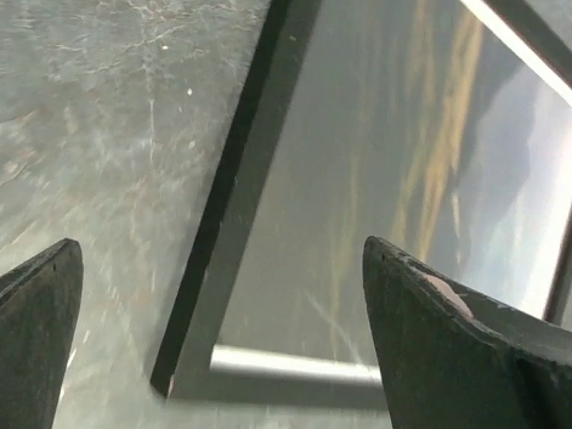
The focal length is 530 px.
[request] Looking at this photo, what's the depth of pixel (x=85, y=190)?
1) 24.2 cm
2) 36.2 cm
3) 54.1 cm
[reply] 1
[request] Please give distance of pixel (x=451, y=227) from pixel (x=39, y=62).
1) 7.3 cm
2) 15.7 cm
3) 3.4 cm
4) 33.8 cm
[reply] 4
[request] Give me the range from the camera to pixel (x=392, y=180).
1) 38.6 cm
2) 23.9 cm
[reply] 1
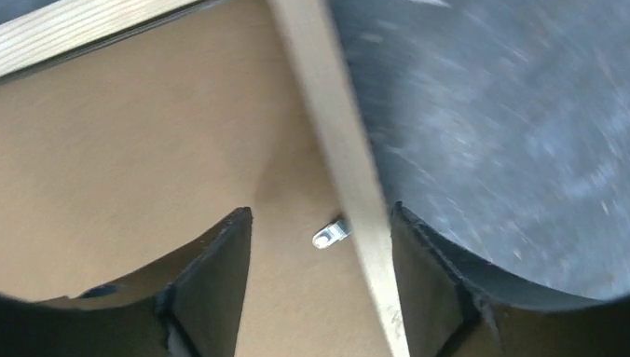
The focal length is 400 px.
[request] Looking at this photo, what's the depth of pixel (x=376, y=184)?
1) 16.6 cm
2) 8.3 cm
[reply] 1
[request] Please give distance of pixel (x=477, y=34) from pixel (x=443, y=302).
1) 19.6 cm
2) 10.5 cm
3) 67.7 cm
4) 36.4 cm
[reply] 2
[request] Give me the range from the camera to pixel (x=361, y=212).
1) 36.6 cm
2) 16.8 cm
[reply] 2
